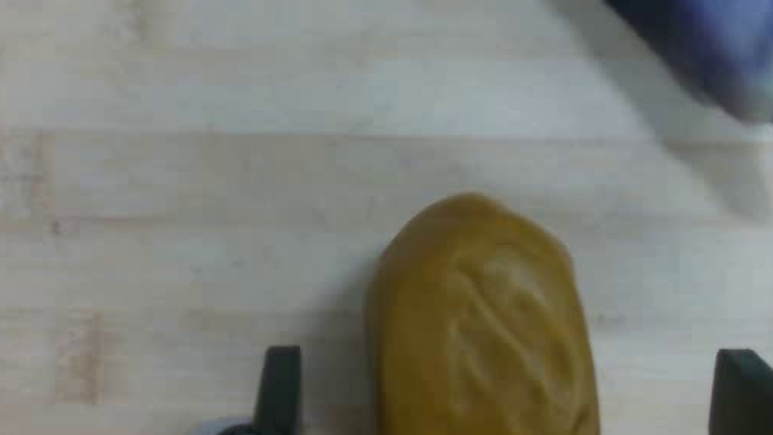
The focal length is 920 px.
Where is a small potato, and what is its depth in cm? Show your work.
Location: (487, 363)
Opposite edges: (373, 369), (590, 350)
Apparent size = sqrt((590 - 373)^2 + (369 - 350)^2) = 218 px
Physical size ≈ 4.5 cm
Depth = focal length * physical size / apparent size = 920 * 4.5 / 218 = 19.0 cm
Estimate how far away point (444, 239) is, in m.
0.198
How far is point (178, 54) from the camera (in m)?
0.251
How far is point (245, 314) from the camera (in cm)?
23.7
